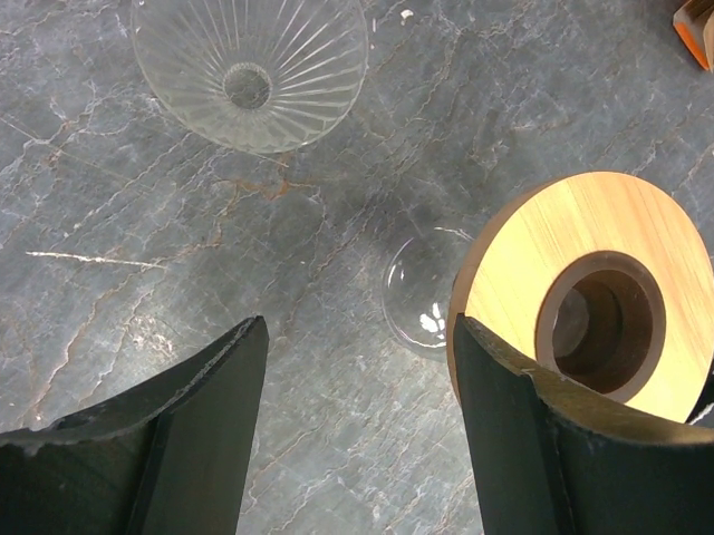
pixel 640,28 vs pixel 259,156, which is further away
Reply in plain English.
Of pixel 640,28 and pixel 259,156, the more remote from the camera is pixel 640,28.
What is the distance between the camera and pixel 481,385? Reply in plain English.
From the lens, pixel 481,385 is about 119 mm away.
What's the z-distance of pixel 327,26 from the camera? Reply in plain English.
The distance from the camera to pixel 327,26 is 285 mm.
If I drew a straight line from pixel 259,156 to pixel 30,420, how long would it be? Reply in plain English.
The vector from pixel 259,156 to pixel 30,420 has a length of 188 mm.
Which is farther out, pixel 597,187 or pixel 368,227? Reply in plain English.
Between pixel 597,187 and pixel 368,227, the more distant from the lens is pixel 368,227.
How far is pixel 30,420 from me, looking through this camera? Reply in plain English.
Pixel 30,420 appears at a camera distance of 255 mm.
